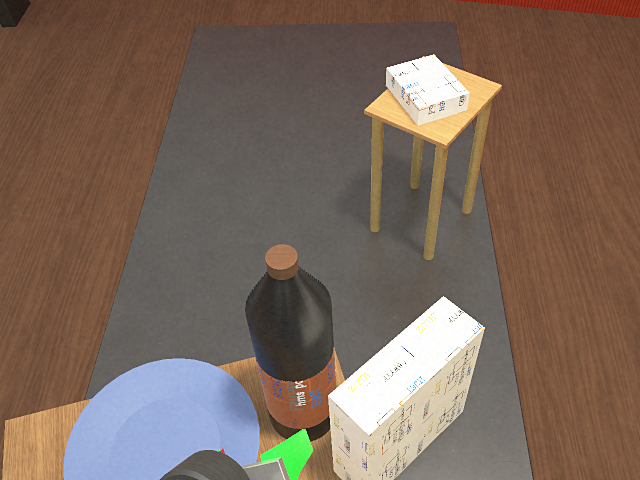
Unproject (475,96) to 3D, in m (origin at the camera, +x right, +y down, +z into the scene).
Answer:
(0.204, -0.188, 0.863)

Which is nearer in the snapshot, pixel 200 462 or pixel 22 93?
pixel 200 462

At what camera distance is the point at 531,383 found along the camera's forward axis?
188.4 cm

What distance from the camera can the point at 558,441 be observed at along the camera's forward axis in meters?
1.77

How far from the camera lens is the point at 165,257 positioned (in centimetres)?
102.0

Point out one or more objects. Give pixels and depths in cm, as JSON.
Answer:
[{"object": "bottle", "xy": [293, 344], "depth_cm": 64.1}]

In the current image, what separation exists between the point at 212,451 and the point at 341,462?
336 millimetres

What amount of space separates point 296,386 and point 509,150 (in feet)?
6.67

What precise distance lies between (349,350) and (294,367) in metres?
0.23

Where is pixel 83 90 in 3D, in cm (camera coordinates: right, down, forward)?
(-104.3, -65.9, 290.0)

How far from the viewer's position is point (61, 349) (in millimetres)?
2030

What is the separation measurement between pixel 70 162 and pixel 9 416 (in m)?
1.08

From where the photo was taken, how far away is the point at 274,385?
2.344 ft

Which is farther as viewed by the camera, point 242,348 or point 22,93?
point 22,93

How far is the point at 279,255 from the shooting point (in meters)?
0.61

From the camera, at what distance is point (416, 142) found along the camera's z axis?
101.6cm

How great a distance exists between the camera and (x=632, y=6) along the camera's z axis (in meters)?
3.04
